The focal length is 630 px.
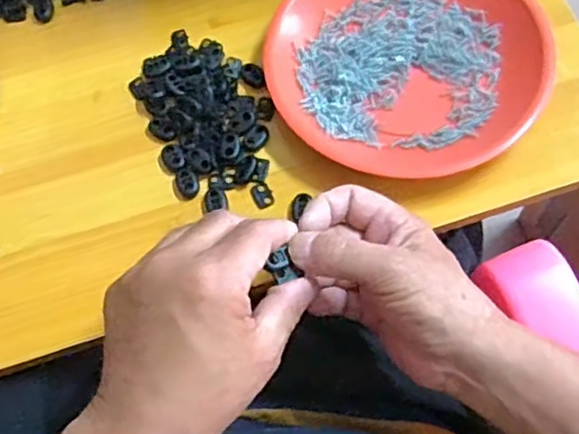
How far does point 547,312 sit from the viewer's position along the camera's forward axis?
37.9 cm

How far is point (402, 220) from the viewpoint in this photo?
36.5cm

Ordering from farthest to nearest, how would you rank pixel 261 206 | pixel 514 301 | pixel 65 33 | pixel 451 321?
pixel 65 33
pixel 261 206
pixel 514 301
pixel 451 321

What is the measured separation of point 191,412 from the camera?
288 millimetres

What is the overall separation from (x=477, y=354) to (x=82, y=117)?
33.2cm

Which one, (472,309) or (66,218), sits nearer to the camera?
(472,309)

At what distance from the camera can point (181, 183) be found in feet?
1.44

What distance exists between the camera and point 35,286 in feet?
1.45

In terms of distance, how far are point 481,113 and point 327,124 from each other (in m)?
0.11

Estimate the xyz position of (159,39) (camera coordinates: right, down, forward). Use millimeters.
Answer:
(-101, -139, 509)

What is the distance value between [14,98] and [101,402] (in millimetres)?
282

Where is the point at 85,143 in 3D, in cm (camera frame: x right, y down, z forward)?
(-14.9, -5.4, 47.8)

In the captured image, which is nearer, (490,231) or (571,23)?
(571,23)

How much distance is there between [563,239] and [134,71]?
1.737ft

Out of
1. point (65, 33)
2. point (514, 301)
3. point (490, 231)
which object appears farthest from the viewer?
point (490, 231)

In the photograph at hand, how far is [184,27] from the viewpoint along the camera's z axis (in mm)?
505

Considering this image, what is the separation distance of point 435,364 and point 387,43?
9.51 inches

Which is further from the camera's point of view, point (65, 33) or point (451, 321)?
point (65, 33)

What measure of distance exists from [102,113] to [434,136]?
245 millimetres

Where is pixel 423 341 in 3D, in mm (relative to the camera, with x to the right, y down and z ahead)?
(70, 65, 324)

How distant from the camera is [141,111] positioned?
47.3cm

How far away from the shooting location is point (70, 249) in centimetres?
45.6

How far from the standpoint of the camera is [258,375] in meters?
0.31
